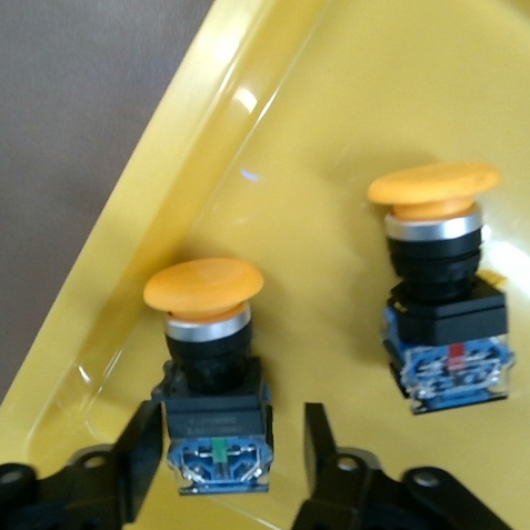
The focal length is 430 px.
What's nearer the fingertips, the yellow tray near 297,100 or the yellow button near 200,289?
Checking the yellow tray against the yellow button near 200,289, the one nearer my gripper is the yellow button.
